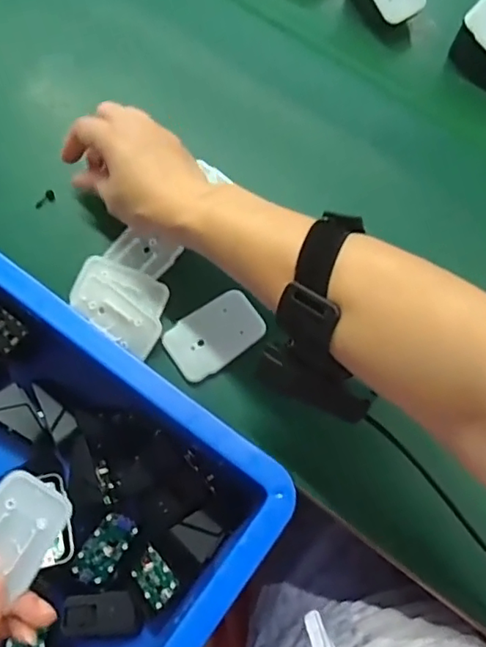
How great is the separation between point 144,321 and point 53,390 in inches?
5.69

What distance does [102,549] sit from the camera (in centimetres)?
44.0

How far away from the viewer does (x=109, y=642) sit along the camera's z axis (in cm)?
43.8

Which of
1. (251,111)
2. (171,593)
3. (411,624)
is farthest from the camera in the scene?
(251,111)

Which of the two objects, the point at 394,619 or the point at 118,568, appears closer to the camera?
the point at 394,619

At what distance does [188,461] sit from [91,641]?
159 millimetres

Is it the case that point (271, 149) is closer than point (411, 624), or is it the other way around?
point (411, 624)

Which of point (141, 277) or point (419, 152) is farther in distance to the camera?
point (419, 152)

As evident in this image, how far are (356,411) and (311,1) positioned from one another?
1.269 feet

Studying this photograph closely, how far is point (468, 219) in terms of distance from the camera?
18.01 inches

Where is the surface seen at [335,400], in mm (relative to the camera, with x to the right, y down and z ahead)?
(53, 45, 319)

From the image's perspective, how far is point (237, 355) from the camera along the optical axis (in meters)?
0.40

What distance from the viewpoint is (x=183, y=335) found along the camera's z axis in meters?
0.40

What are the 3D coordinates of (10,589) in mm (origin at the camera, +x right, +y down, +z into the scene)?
(-126, 144, 293)

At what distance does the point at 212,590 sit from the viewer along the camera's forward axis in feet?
1.14

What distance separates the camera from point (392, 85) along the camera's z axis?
479 mm

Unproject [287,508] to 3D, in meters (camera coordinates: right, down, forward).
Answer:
(0.029, 0.122, 0.362)

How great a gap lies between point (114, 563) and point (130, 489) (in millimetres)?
63

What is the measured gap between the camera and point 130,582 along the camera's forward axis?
17.74 inches

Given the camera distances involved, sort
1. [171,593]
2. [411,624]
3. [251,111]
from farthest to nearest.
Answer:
[251,111] → [171,593] → [411,624]

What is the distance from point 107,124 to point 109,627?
381 millimetres

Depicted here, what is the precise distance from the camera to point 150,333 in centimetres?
39.2

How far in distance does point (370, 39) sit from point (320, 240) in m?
0.29
